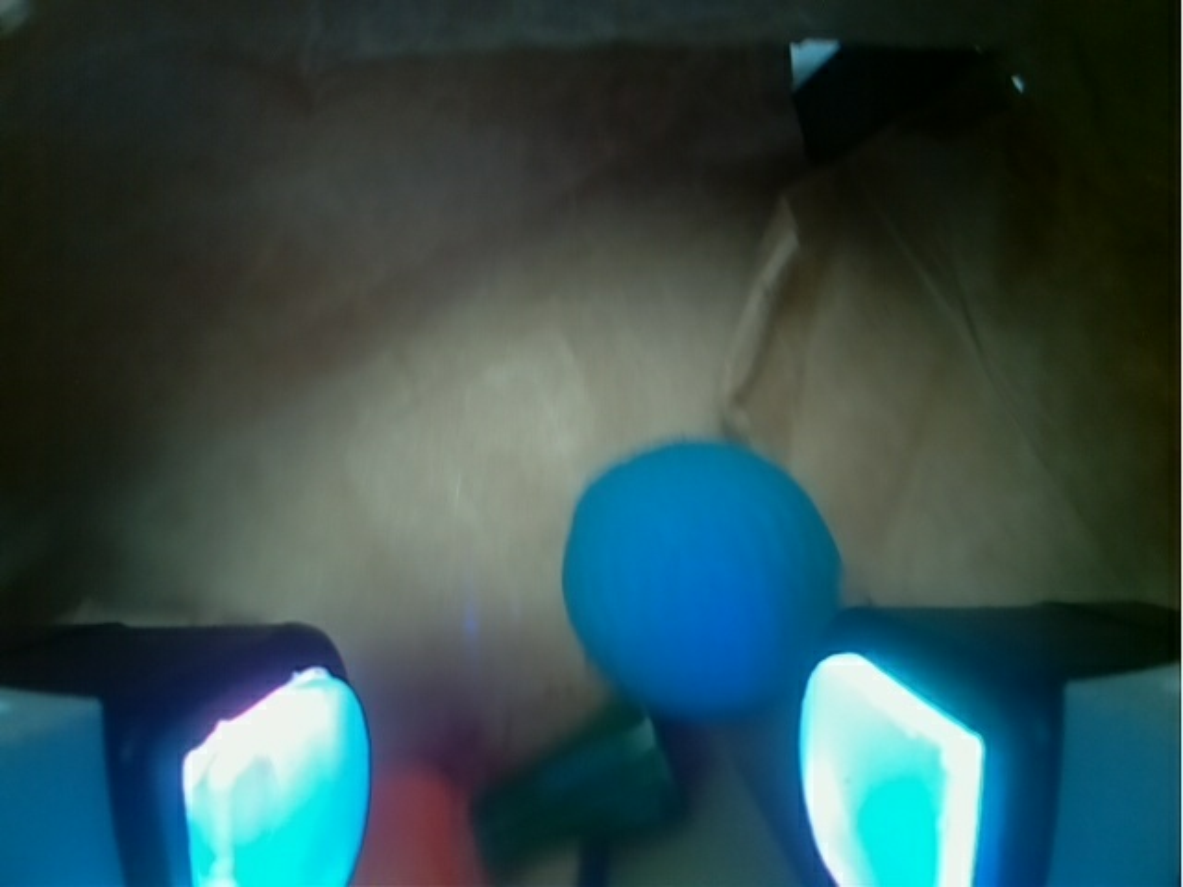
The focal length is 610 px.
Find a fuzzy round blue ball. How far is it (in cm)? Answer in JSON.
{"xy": [701, 579], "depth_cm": 8.3}
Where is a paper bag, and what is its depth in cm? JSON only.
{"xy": [925, 370], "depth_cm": 11.3}
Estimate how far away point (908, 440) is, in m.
0.113
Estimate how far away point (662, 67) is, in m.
0.106
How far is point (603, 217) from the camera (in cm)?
11.7
